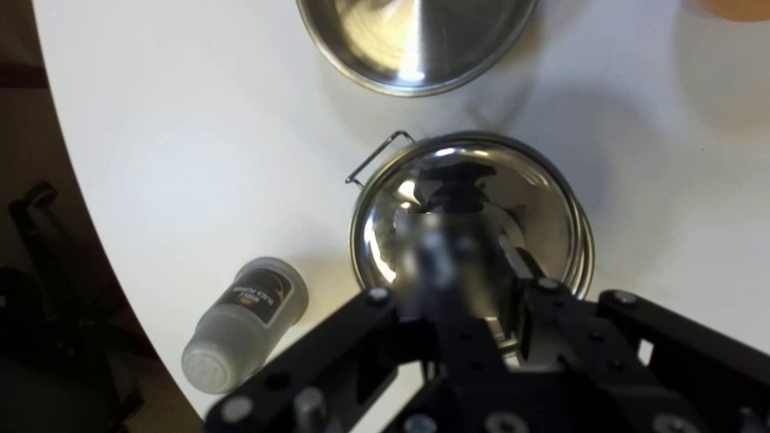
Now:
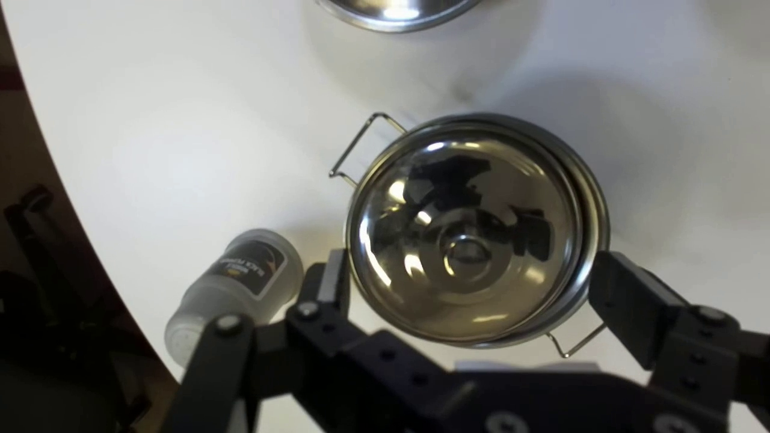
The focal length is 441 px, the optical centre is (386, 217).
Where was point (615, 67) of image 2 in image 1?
[601, 134]
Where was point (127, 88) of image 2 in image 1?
[153, 123]
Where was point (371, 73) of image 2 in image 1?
[380, 124]
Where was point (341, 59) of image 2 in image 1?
[353, 110]
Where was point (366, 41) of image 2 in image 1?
[377, 95]
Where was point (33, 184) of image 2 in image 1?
[38, 180]
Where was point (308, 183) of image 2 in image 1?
[316, 218]
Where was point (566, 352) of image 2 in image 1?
hidden
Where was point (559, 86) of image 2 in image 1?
[550, 147]
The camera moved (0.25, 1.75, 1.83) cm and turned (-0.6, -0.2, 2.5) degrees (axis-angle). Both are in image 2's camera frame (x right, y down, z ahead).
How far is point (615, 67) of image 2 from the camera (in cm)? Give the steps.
In image 1: (601, 134)
Lens distortion: small
Corrected for the turn = (601, 134) rotated by (0.6, 0.2, -2.5) degrees = (599, 120)
Shift in y = 120 - 67 = 53 px
Pixels from centre = 120 - 217 = -97 px
Depth = (focal length × move down - pixels from centre × move ahead) / shift = (441 × 1.75 - (-97) × 1.83) / 53 = (771.75 - (-177.51)) / 53 = 949.26 / 53 = 17.9 cm
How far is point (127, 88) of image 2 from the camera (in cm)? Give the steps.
In image 1: (153, 123)
Lens distortion: small
Corrected for the turn = (153, 123) rotated by (0.6, 0.2, -2.5) degrees = (150, 129)
Shift in y = 129 - 88 = 41 px
Pixels from centre = 129 - 217 = -88 px
Depth = (focal length × move down - pixels from centre × move ahead) / shift = (441 × 1.75 - (-88) × 1.83) / 41 = (771.75 - (-161.04)) / 41 = 932.79 / 41 = 22.8 cm
